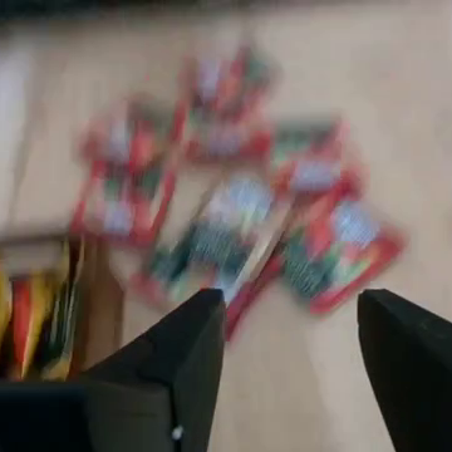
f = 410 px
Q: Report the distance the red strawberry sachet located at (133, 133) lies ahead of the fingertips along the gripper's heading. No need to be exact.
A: 0.25 m
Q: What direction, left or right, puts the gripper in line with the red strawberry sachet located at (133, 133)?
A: left
